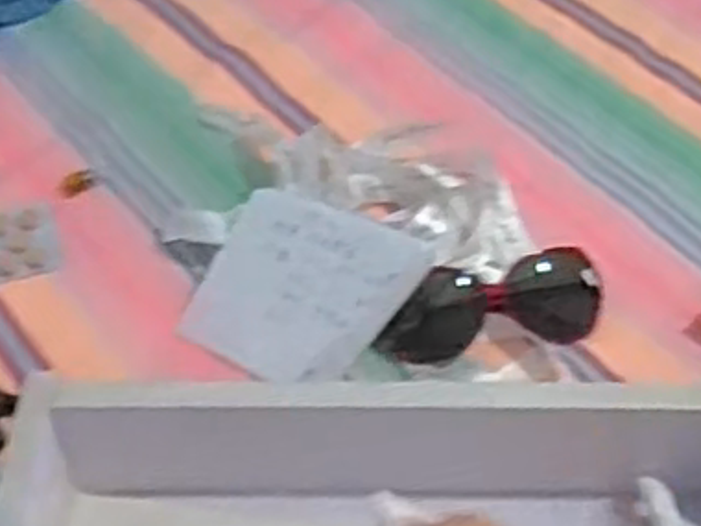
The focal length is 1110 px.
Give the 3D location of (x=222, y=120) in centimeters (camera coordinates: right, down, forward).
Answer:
(-9.3, -10.3, 79.4)

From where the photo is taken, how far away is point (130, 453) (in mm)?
667

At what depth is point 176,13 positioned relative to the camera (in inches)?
34.65

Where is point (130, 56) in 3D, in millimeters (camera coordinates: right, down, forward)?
(-171, -160, 845)

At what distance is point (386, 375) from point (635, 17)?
41.7 cm

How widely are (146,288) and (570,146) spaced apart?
0.315 meters

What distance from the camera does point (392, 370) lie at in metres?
0.652

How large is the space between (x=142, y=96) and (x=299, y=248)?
0.211m

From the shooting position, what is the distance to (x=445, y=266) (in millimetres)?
705

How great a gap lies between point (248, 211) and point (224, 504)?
0.192 meters

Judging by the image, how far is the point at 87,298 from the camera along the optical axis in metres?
0.702

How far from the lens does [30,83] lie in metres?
0.826

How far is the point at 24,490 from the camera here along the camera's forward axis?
531 mm

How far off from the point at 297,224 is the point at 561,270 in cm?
17.0

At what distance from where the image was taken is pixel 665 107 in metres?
0.826

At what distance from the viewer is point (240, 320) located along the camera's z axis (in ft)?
2.211

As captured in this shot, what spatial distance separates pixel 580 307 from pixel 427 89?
21.5cm

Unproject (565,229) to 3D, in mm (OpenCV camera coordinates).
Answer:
(144, -23, 753)
